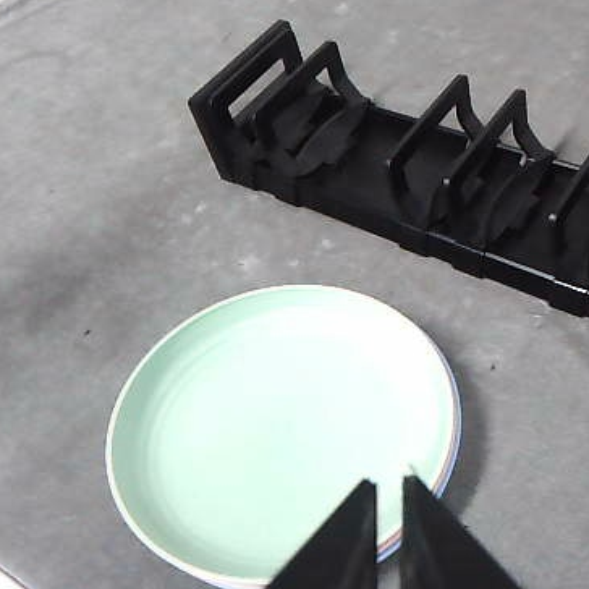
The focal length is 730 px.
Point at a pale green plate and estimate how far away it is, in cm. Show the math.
Position in the image: (293, 394)
Opposite edges: (108, 480), (456, 387)
Apparent size = sqrt((456 - 108)^2 + (480 - 387)^2) = 360 px
True size: about 21.0 cm
Depth = focal length * true size / apparent size = 730 * 21.0 / 360 = 42.6 cm
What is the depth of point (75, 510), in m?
0.46
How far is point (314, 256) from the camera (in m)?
0.55
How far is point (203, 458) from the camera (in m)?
0.45
